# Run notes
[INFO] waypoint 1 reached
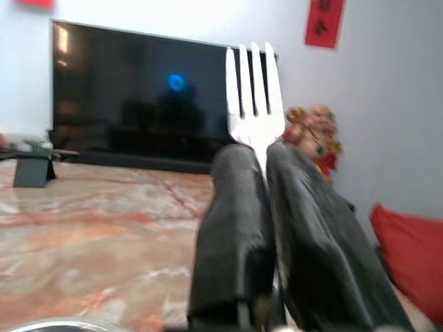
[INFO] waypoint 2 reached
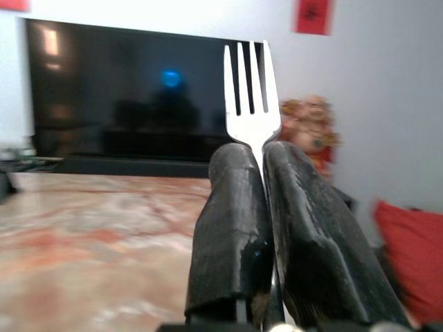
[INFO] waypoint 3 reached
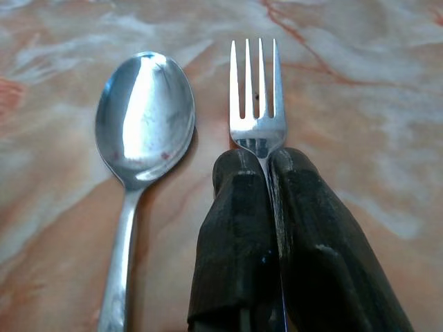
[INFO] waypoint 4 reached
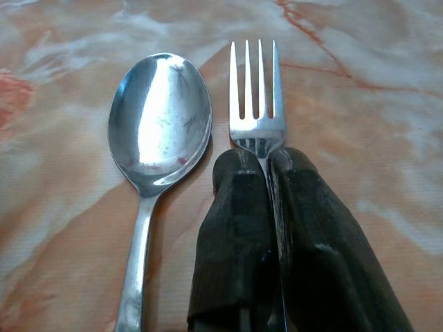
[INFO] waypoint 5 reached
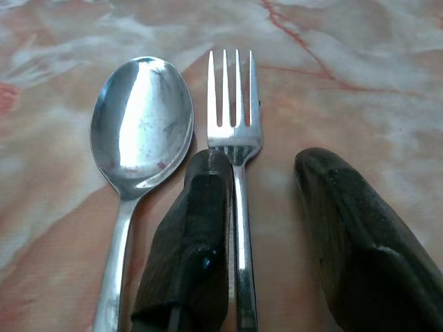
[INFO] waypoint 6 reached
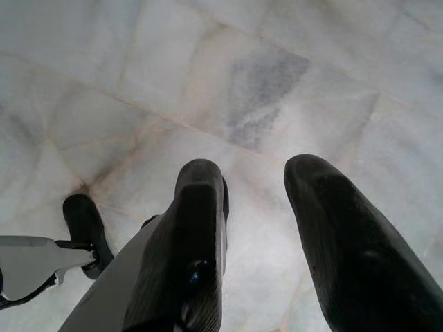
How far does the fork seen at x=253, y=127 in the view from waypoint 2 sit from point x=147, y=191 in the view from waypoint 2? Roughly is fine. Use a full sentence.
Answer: The 3D distance between point x=147, y=191 in the view from waypoint 2 and the fork seen at x=253, y=127 in the view from waypoint 2 comes to 685 millimeters.
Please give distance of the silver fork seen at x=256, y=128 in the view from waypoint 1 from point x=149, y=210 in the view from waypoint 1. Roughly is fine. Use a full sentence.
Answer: The distance from the silver fork seen at x=256, y=128 in the view from waypoint 1 to point x=149, y=210 in the view from waypoint 1 is 516 millimeters.
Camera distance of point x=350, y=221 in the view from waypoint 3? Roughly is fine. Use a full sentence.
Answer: Seen from the camera, point x=350, y=221 in the view from waypoint 3 lies at a depth of 66 millimeters.
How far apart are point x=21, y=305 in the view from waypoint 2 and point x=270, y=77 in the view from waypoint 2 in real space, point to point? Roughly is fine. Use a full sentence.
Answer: A string stretched from point x=21, y=305 in the view from waypoint 2 to point x=270, y=77 in the view from waypoint 2 would measure 379 millimeters.
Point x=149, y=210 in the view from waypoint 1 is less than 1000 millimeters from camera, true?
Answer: yes
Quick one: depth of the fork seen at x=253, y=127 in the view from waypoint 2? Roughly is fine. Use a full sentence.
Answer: The distance between the lens and the fork seen at x=253, y=127 in the view from waypoint 2 is 112 millimeters.
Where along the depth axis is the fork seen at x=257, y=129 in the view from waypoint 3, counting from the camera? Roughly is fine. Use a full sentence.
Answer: The distance from the camera to the fork seen at x=257, y=129 in the view from waypoint 3 is 123 millimeters.
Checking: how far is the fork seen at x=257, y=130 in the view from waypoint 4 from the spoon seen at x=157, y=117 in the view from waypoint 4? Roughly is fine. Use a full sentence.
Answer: Between the fork seen at x=257, y=130 in the view from waypoint 4 and the spoon seen at x=157, y=117 in the view from waypoint 4, the distance is 44 millimeters.
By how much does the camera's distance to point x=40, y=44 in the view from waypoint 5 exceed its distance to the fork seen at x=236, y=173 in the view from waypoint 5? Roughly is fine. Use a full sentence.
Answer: The additional distance from the camera to point x=40, y=44 in the view from waypoint 5, beyond the fork seen at x=236, y=173 in the view from waypoint 5, is 52 millimeters.
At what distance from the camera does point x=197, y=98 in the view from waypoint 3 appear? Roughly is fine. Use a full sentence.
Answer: Point x=197, y=98 in the view from waypoint 3 appears at a camera distance of 129 millimeters.
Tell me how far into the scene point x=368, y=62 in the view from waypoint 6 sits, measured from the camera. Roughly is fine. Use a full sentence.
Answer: Point x=368, y=62 in the view from waypoint 6 is at a depth of 638 millimeters.
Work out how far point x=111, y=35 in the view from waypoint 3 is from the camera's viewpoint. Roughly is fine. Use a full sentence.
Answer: From the lens, point x=111, y=35 in the view from waypoint 3 is about 163 millimeters away.
